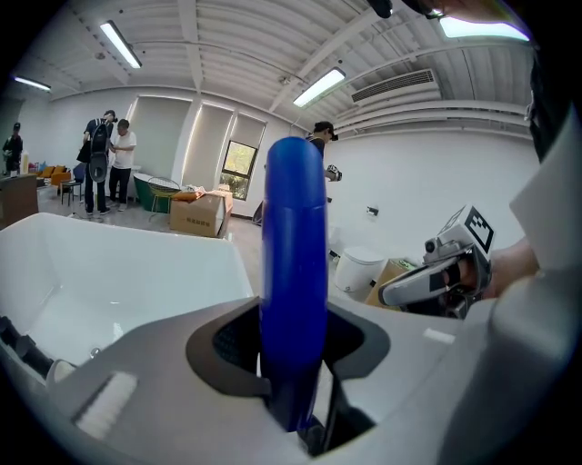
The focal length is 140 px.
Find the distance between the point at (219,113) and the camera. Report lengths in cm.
Estimated at 247cm.

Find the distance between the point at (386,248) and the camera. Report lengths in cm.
Estimated at 184cm.

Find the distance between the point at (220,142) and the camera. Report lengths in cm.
Estimated at 274cm.

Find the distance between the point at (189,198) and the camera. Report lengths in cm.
Estimated at 168cm.

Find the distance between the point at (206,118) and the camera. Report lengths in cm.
Estimated at 240cm.

